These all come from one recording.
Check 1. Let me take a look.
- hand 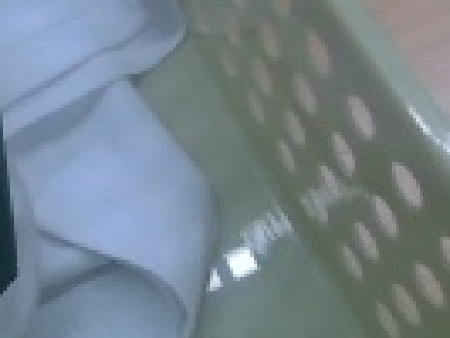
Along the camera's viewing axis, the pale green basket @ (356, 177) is 14.5 centimetres out.
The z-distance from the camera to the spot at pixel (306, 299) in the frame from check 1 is 18.6 centimetres.
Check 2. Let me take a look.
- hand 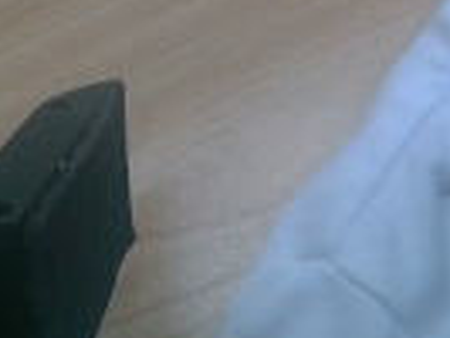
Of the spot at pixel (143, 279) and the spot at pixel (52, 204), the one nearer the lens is the spot at pixel (52, 204).
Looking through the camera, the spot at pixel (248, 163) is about 12.2 centimetres away.
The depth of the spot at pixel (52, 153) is 8.0 centimetres.
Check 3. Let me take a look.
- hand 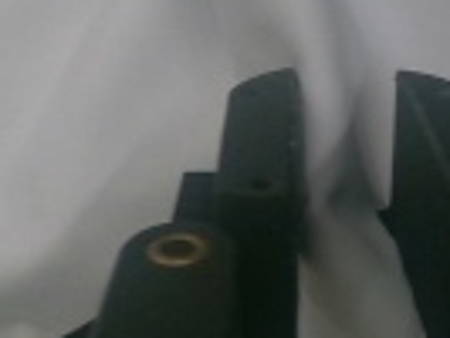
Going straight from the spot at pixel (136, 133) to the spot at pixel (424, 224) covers 4.5 centimetres.
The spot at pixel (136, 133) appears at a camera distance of 10.7 centimetres.
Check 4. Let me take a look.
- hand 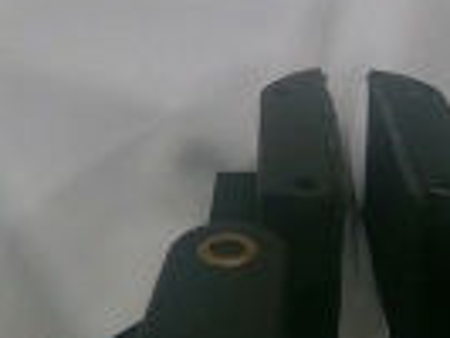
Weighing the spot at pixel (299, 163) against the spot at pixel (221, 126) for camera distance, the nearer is the spot at pixel (299, 163).
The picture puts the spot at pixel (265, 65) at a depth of 10.6 centimetres.
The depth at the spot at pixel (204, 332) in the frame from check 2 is 11.3 centimetres.
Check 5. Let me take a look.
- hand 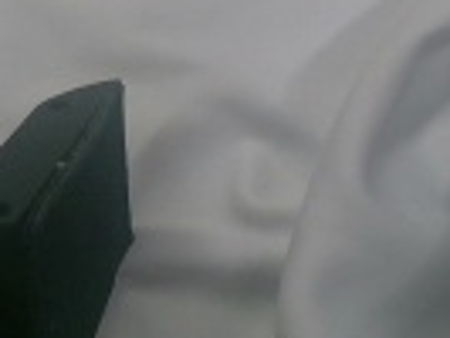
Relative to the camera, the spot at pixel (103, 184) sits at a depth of 8.5 centimetres.
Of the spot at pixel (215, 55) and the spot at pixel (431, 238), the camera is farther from the spot at pixel (215, 55).
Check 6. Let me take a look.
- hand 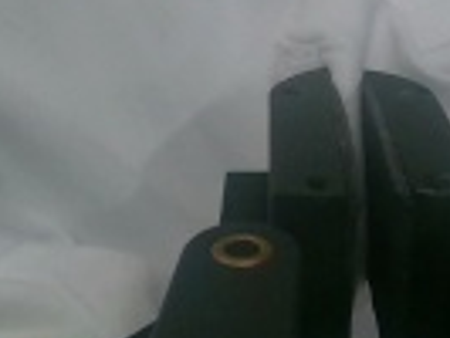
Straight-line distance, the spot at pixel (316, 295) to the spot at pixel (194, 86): 3.7 centimetres.
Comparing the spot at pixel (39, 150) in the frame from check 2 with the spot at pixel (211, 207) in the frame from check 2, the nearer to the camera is the spot at pixel (39, 150) in the frame from check 2.
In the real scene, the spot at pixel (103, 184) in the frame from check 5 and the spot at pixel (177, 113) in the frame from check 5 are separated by 2.3 centimetres, point to point.
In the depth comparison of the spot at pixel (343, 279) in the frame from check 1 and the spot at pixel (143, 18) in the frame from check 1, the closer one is the spot at pixel (343, 279) in the frame from check 1.
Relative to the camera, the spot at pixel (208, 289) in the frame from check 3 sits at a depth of 6.3 centimetres.
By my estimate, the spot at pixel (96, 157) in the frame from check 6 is 9.6 centimetres from the camera.
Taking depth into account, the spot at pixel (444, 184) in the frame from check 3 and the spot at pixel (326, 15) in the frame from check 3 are 4.0 centimetres apart.
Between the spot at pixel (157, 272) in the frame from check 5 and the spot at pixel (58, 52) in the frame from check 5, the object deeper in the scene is the spot at pixel (58, 52) in the frame from check 5.
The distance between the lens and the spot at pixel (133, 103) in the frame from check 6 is 9.9 centimetres.
